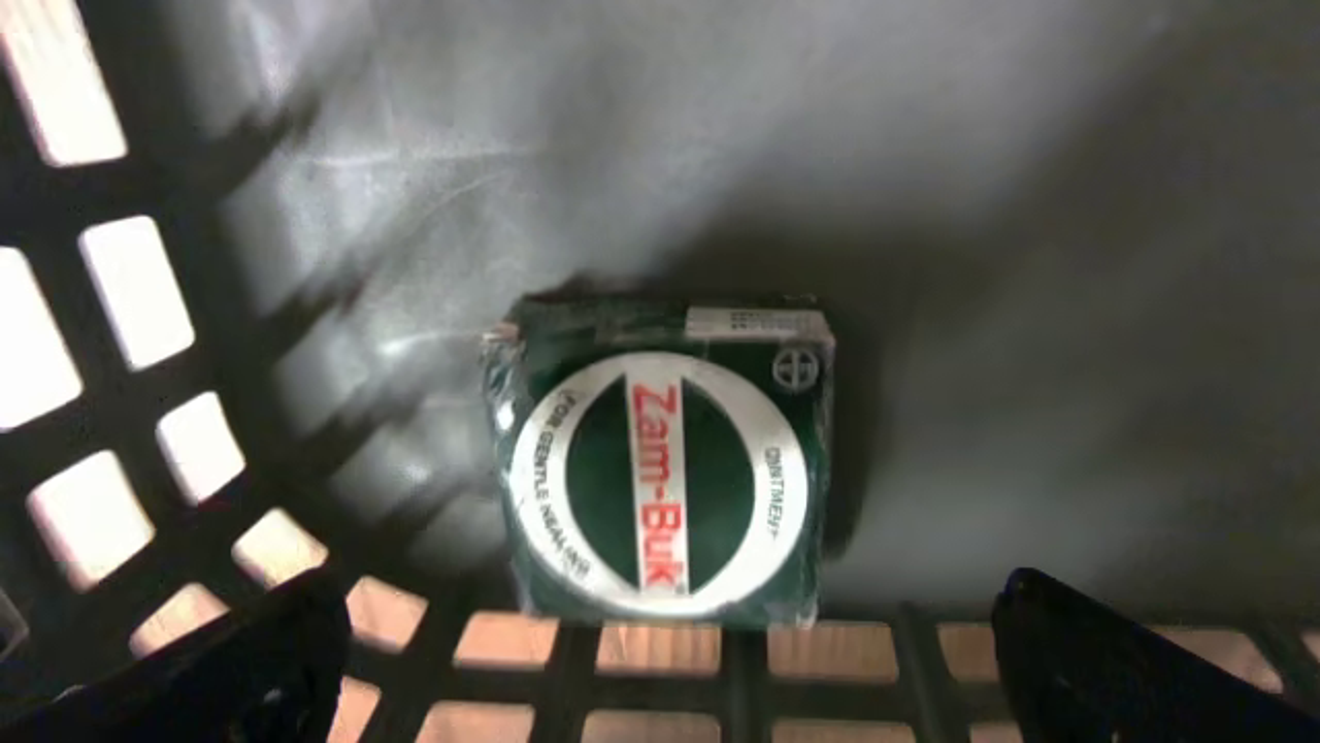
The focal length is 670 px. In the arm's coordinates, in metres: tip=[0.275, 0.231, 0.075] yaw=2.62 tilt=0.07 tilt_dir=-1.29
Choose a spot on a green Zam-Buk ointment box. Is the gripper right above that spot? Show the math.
Green Zam-Buk ointment box: pixel (665, 459)
Spot straight below the gripper: (669, 483)
Gap right in the picture ~ -0.002 m
Gap up in the picture ~ 0.005 m
Picture right, in the arm's axes = (cos(yaw), sin(yaw)) = (cos(2.62), sin(2.62)) = (-0.867, 0.498)
Picture up, in the arm's axes = (-sin(yaw), cos(yaw)) = (-0.498, -0.867)
Move = gap right * picture right + gap up * picture up = -0.002 * (-0.867, 0.498) + 0.005 * (-0.498, -0.867) = (-0.001, -0.005) m
Goal = tip + move = (0.275, 0.231) + (-0.001, -0.005) = (0.274, 0.226) m
Length of the move = sqrt((-0.001)**2 + (-0.005)**2) = 0.005 m
Lined up (within 0.02 m)? 0.005 < 0.02, so yes
